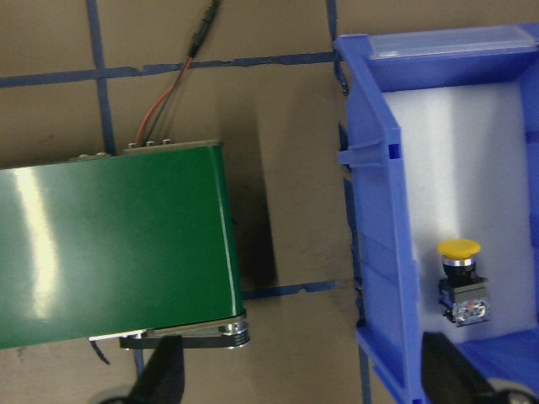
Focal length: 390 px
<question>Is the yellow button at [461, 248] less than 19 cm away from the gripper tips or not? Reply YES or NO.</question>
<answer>NO</answer>
